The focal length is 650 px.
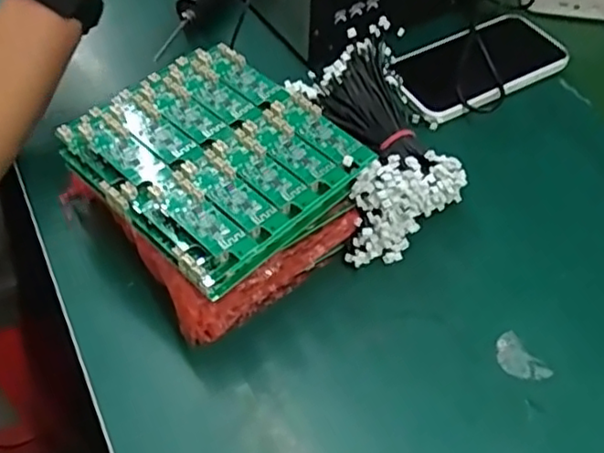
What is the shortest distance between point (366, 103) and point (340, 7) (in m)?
0.103

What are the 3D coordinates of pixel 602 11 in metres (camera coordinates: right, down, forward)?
(0.285, -0.205, 0.633)

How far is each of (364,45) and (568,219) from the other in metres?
0.190

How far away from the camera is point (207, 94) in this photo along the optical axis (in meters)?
0.414

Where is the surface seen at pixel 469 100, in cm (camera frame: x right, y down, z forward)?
(13.3, -10.1, 52.3)

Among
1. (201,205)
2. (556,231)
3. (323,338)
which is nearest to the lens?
(201,205)

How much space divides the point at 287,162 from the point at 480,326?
16.1cm

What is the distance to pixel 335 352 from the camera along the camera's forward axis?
15.99 inches

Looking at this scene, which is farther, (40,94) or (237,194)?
(40,94)

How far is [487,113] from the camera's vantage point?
20.49 inches

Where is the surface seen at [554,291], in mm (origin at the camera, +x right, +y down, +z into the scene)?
(161, 42, 424)

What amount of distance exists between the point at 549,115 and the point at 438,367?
9.65 inches

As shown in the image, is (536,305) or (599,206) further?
(599,206)

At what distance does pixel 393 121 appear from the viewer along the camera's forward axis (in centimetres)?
46.5

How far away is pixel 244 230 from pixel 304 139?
0.076 metres

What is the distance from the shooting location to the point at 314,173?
38.0 cm

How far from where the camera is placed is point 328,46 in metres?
0.553

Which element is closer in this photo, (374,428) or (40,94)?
(374,428)

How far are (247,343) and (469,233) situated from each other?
0.171m

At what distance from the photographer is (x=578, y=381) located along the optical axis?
0.390 m

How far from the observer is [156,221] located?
36.6 cm

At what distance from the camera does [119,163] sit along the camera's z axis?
0.379 m

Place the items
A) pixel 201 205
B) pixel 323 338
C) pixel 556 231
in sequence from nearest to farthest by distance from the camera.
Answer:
pixel 201 205, pixel 323 338, pixel 556 231
